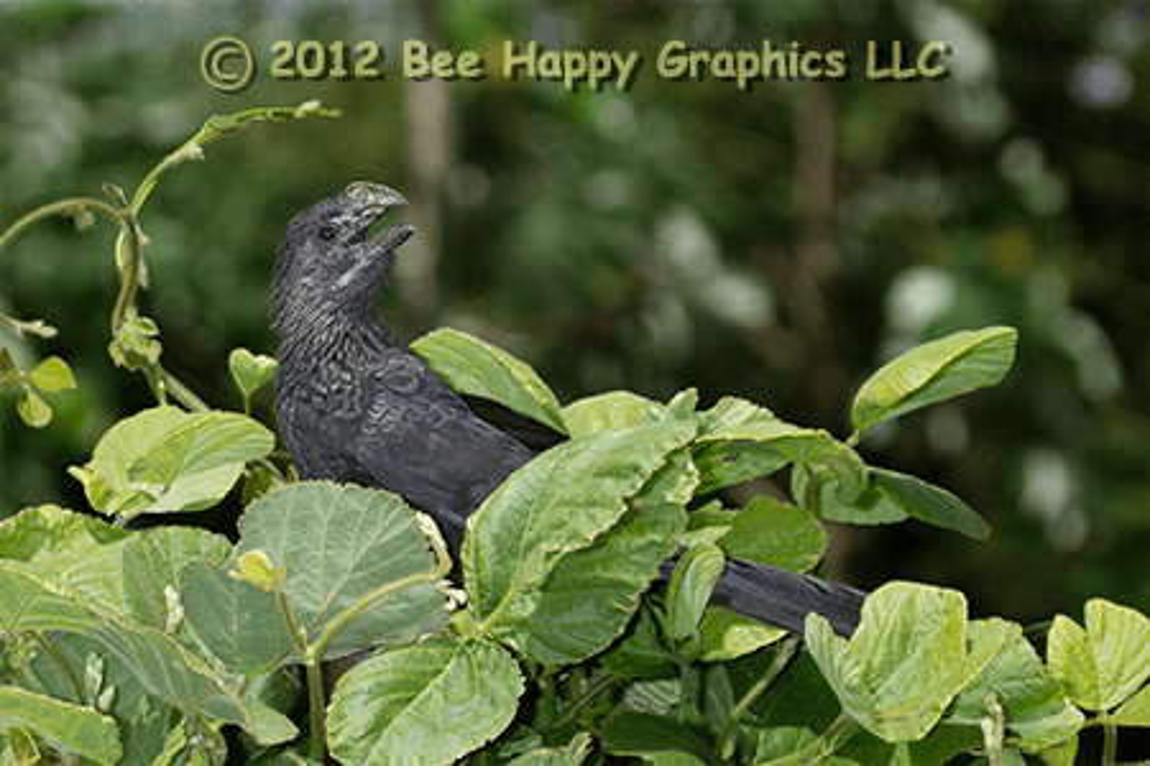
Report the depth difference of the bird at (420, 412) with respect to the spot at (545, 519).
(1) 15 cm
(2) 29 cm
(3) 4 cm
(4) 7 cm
(1) 15 cm
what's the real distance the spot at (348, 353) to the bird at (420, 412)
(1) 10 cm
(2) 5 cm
(2) 5 cm
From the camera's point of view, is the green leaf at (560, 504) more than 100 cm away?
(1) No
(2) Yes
(1) No
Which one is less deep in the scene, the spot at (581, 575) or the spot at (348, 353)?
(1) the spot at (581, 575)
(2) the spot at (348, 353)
(1) the spot at (581, 575)
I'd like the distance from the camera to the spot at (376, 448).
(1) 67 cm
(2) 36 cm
(1) 67 cm
